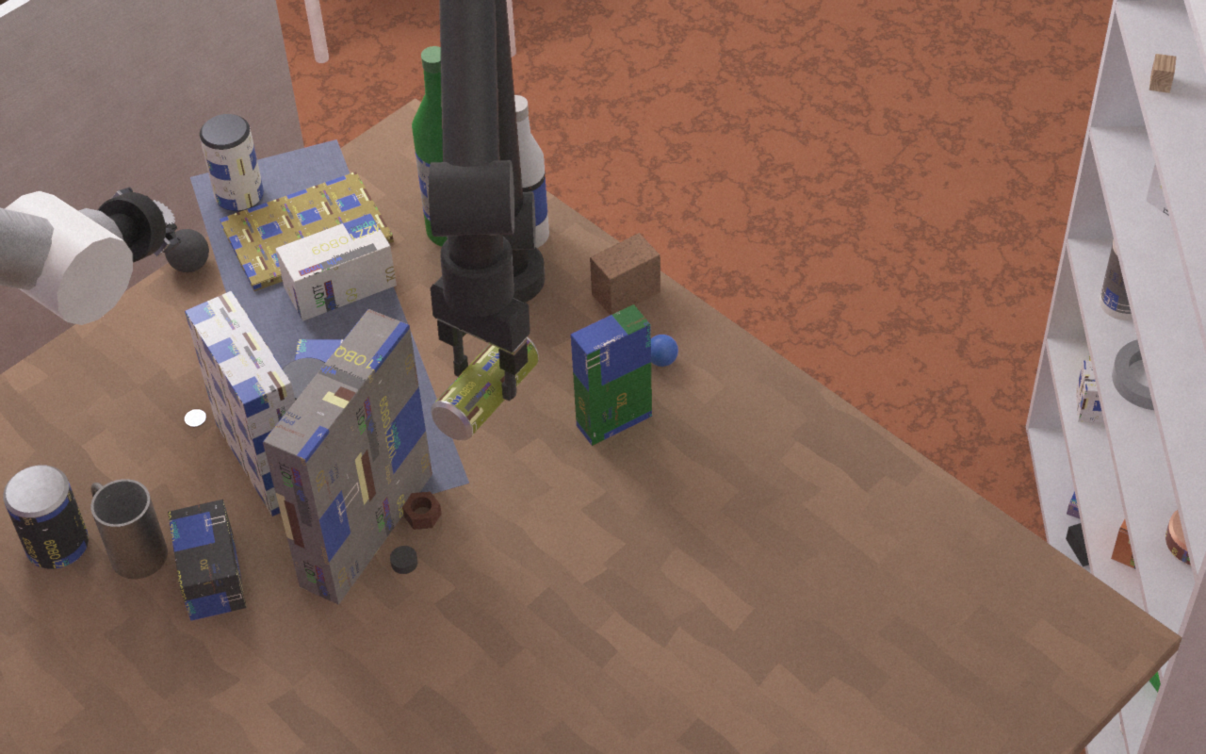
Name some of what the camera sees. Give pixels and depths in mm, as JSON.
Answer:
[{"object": "box", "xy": [241, 385], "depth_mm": 2284}, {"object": "book", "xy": [295, 223], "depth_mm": 2719}]

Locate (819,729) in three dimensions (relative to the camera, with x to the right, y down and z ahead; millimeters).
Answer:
(234, 380, 2225)

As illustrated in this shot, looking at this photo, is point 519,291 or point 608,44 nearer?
point 519,291

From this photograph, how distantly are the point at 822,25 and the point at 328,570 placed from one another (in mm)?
2245

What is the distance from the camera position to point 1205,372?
2663 millimetres

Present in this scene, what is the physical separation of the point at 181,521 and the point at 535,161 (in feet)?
2.089

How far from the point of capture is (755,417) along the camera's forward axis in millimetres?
2504

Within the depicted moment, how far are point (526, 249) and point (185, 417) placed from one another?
469mm

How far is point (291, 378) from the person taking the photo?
2.401 metres

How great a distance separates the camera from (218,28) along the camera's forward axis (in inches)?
118.31

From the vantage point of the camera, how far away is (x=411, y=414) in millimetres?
2342

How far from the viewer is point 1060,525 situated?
3365 millimetres

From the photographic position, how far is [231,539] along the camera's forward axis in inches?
92.33

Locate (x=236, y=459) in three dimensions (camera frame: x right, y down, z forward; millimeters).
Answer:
(-442, 100, 2486)

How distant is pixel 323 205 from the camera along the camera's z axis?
2.739 metres

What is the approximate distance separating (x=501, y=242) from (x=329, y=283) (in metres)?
0.606

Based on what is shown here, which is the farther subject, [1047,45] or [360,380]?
[1047,45]

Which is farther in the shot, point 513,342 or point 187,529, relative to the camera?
point 187,529
